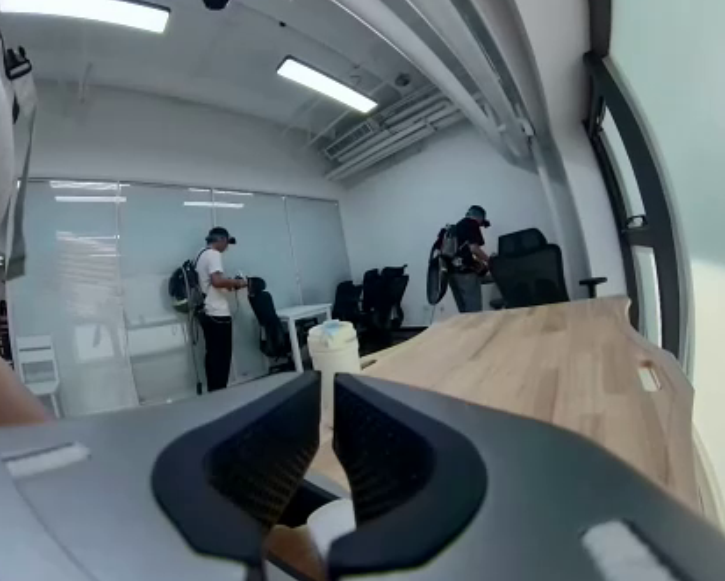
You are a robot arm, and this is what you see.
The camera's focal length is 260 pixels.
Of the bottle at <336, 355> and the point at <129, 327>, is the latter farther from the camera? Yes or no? Yes
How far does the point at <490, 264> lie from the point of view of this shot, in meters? 1.832 m
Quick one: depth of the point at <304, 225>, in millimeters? 3826 mm
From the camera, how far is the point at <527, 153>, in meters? 2.580 m
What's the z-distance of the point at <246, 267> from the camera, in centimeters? 310.1 cm
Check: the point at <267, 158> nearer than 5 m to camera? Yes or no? Yes
